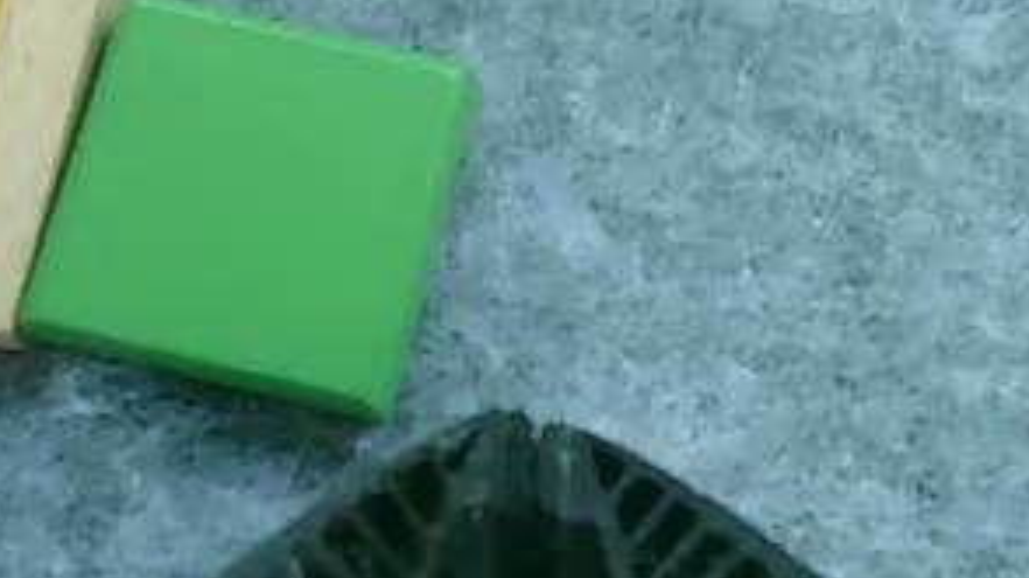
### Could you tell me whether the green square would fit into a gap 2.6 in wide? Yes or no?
Yes.

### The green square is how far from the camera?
Approximately 5.9 in.

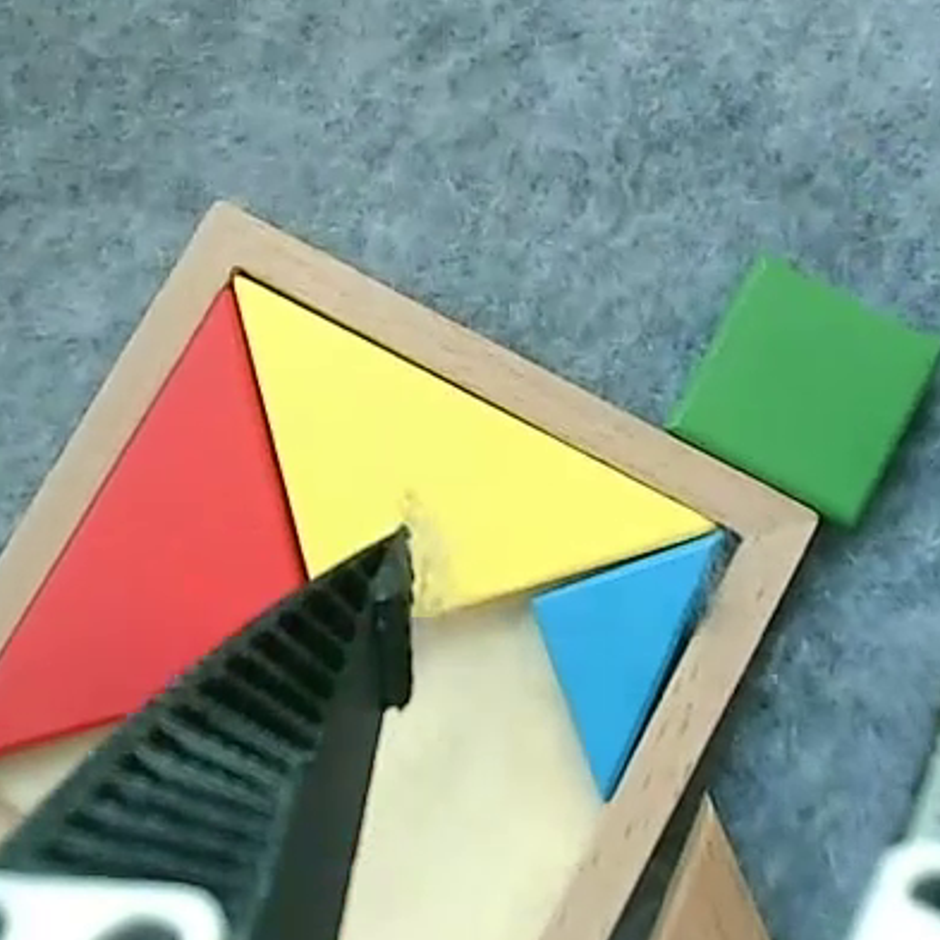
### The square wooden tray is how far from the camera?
Approximately 7.5 in.

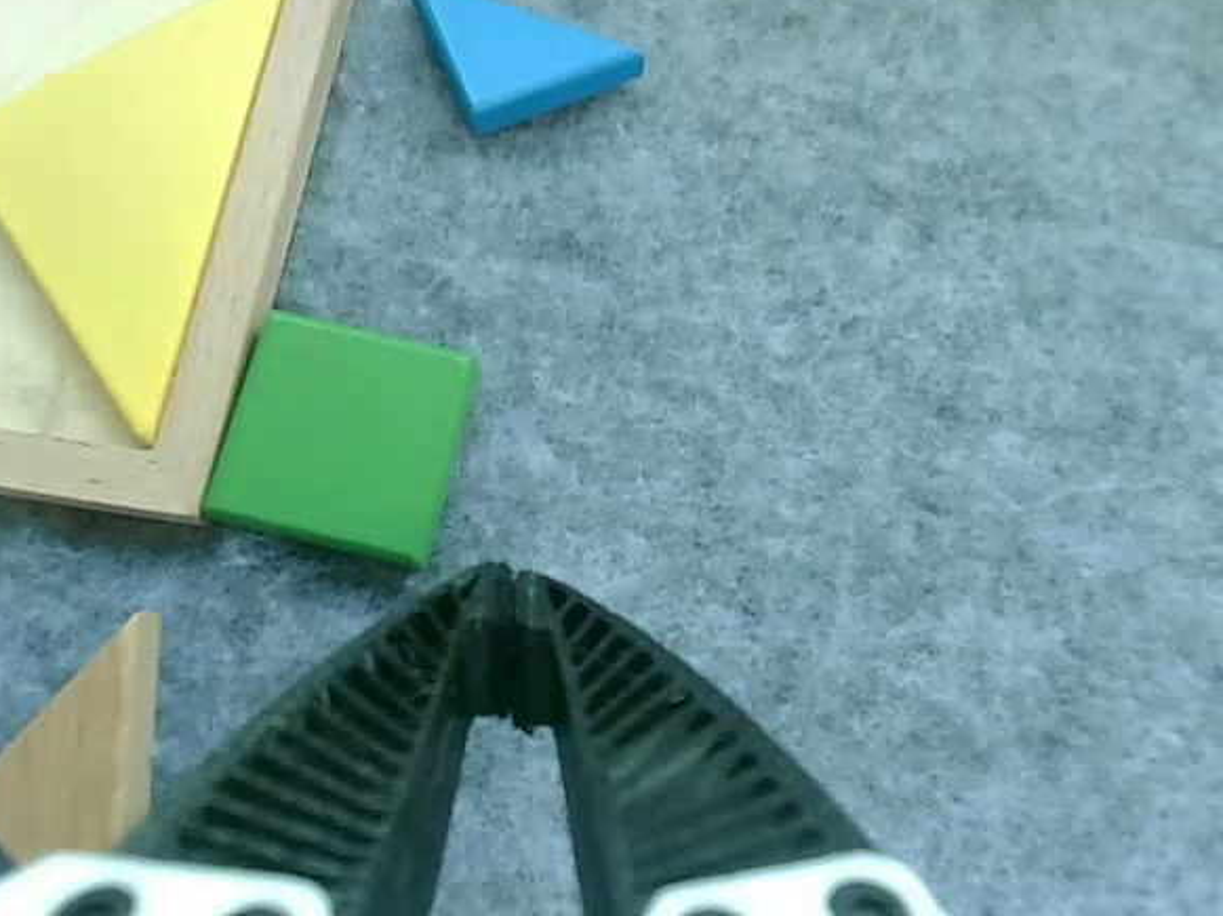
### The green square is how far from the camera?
Approximately 5.9 in.

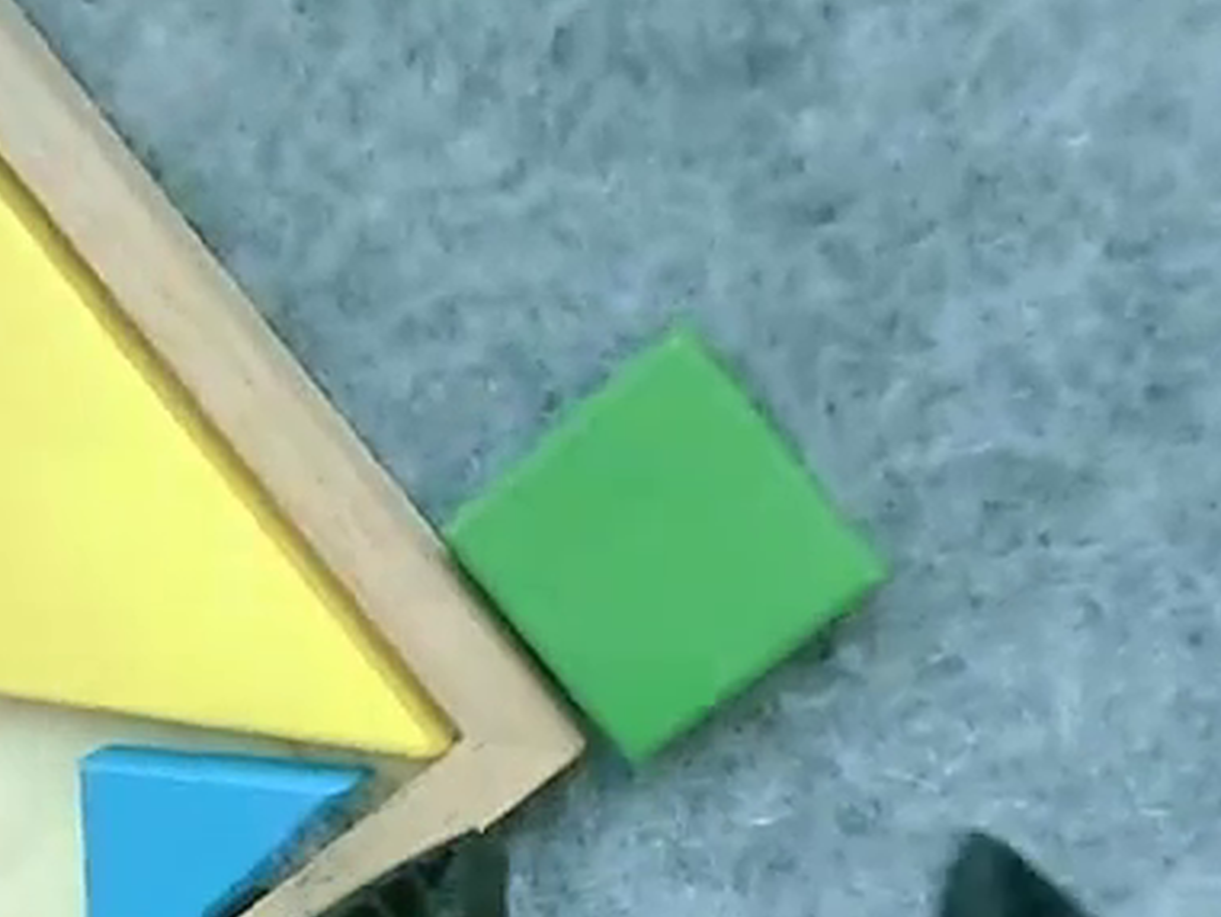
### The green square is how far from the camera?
Approximately 6.2 in.

